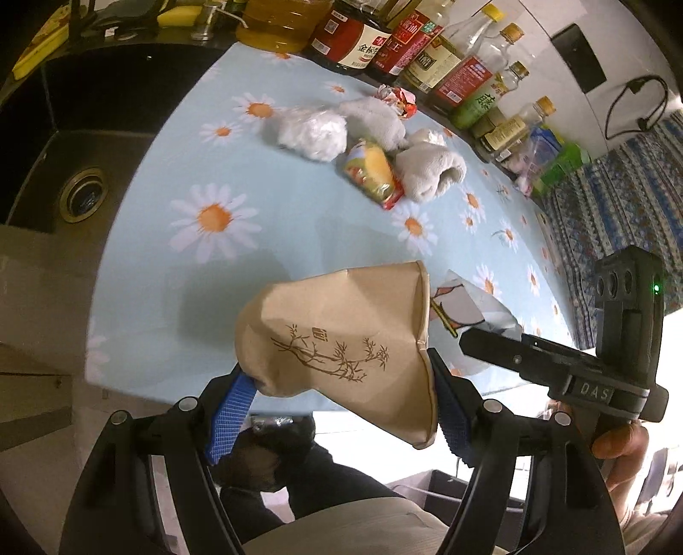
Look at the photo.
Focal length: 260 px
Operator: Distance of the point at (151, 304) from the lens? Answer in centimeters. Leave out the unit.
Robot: 12.9
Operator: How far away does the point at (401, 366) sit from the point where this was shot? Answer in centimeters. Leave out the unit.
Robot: 9.5
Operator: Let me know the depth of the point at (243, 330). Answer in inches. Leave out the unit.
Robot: 3.7
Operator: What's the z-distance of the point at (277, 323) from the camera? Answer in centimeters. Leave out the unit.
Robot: 9.0
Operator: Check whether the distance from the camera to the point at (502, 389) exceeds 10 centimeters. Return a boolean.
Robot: True
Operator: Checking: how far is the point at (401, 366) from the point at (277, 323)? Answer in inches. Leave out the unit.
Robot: 1.9
